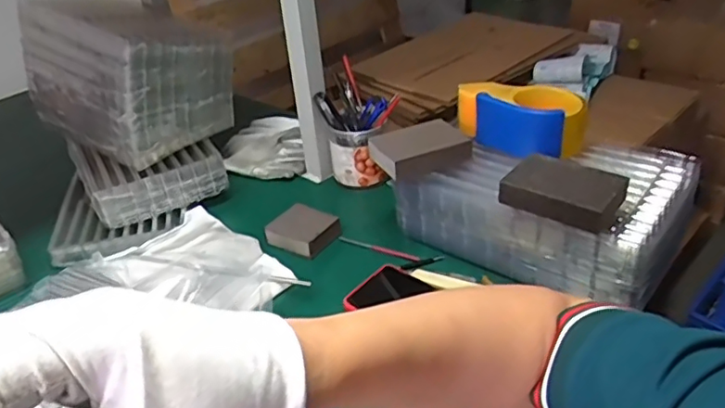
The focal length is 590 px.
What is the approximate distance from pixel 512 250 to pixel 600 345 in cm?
31.8

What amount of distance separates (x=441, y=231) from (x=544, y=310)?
1.096ft

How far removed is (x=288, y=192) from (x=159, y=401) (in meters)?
0.66

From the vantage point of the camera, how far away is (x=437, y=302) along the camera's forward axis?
30.2cm

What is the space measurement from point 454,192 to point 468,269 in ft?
0.29

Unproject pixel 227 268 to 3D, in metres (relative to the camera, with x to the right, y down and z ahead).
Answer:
(-0.154, 0.074, 0.669)

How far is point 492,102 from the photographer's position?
2.112ft

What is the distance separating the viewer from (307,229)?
0.70m

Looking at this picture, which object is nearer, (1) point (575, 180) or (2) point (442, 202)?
(1) point (575, 180)

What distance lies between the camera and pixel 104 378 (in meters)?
0.17

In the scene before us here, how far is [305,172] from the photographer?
33.18 inches

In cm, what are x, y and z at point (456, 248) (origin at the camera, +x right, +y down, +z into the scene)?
(10.5, 4.9, 65.5)

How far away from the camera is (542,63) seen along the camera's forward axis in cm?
124.4

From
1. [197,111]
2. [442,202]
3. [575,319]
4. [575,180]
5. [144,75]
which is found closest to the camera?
[575,319]

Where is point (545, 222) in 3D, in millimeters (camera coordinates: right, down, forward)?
(174, 17, 556)

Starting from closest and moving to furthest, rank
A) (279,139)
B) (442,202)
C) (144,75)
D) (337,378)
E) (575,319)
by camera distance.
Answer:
1. (337,378)
2. (575,319)
3. (442,202)
4. (144,75)
5. (279,139)

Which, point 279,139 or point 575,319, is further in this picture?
point 279,139

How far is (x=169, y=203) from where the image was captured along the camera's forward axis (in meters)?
0.75

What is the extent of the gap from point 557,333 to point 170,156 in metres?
0.60

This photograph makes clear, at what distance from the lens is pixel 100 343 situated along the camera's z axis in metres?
0.17

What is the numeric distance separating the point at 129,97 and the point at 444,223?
402mm

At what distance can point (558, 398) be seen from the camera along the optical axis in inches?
11.59

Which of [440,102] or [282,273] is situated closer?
[282,273]
